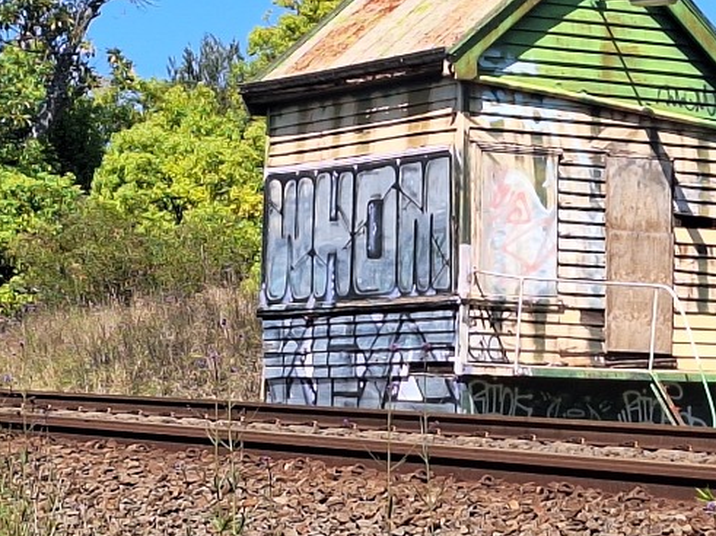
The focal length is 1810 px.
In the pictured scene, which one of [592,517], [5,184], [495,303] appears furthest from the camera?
[5,184]

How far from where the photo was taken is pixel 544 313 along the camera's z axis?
21.5 m

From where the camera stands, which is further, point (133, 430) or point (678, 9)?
point (678, 9)

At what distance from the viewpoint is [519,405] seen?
21597 millimetres

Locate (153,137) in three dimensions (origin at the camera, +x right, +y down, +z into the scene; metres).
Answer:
(-4.78, -3.07, 43.15)

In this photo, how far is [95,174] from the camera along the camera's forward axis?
147ft

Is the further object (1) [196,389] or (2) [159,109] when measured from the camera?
(2) [159,109]

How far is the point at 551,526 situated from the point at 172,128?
3600 centimetres

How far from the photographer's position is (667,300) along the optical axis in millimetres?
22396

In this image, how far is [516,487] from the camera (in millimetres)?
8941

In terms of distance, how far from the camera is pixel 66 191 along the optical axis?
36745mm

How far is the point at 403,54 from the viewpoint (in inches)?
860

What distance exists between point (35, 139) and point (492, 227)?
73.6 feet

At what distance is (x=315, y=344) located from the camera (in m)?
23.4

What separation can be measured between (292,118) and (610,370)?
581 centimetres

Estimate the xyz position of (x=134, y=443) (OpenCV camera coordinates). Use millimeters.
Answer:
(-1365, 1079, 11296)

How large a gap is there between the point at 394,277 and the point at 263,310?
287 centimetres

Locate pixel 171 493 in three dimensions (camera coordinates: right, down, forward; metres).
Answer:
(-1.05, 1.28, 10.40)

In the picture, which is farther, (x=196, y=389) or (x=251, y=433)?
(x=196, y=389)

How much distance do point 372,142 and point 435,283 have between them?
7.55ft

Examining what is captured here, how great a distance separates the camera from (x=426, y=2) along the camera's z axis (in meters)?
24.1

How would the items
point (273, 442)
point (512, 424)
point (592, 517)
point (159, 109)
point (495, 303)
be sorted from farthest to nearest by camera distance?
point (159, 109) → point (495, 303) → point (512, 424) → point (273, 442) → point (592, 517)

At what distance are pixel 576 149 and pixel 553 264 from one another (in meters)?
1.54
